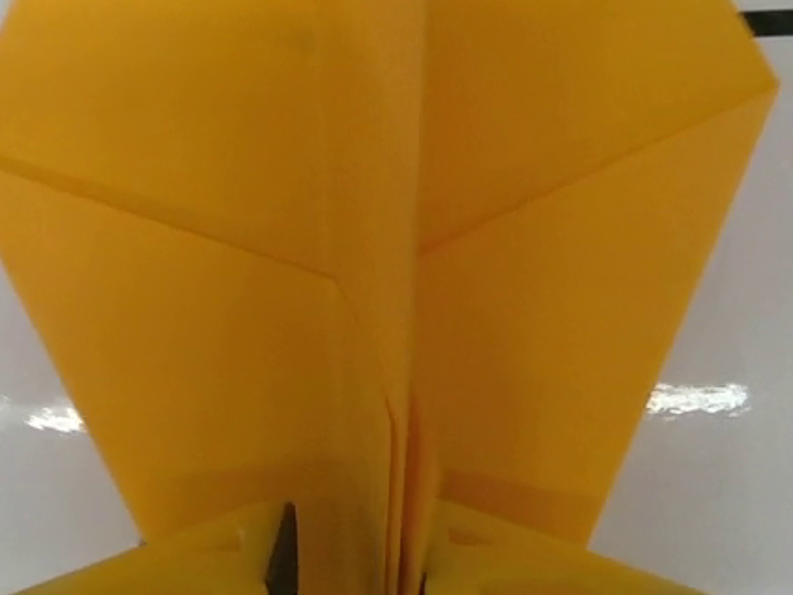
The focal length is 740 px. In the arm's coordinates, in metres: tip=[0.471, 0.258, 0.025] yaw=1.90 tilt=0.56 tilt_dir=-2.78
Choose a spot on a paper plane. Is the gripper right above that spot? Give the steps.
Paper plane: pixel (292, 184)
Where the gripper would land: (345, 529)
Error right in the image ≈ -0.006 m
Error up in the image ≈ 0.047 m
Image right, in the arm's axes = (cos(yaw), sin(yaw)) = (cos(1.90), sin(1.90)) = (-0.323, 0.946)
Image up, in the arm's axes = (-sin(yaw), cos(yaw)) = (-0.946, -0.323)
Move = error right × image right + error up × image up = -0.006 × (-0.323, 0.946) + 0.047 × (-0.946, -0.323) = (-0.043, -0.021) m
Target = tip + move = (0.471, 0.258) + (-0.043, -0.021) = (0.428, 0.237) m
Length of the move = √((-0.043)² + (-0.021)²) = 0.048 m
Lined up (within 0.02 m)? 0.048 ≥ 0.02, so no
